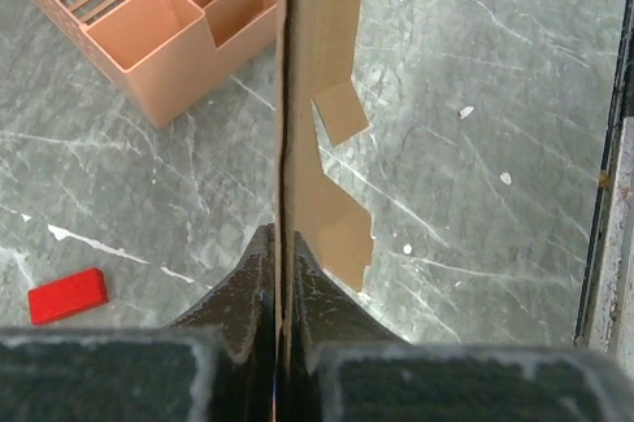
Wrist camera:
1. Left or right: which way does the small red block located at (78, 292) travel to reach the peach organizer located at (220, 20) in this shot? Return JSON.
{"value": "right"}
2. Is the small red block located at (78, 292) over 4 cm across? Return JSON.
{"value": false}
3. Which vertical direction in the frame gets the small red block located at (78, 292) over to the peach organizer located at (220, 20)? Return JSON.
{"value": "up"}
